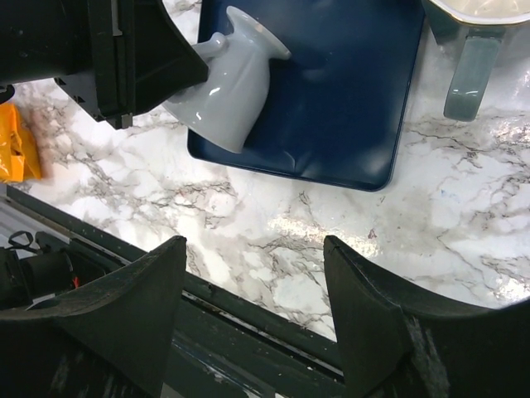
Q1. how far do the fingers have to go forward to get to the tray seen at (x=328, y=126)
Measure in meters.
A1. 0.152 m

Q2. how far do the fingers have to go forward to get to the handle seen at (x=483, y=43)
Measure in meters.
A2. 0.067 m

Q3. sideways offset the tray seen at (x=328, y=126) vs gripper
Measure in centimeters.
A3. Right: 6.1 cm

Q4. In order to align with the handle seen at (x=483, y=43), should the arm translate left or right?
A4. Right

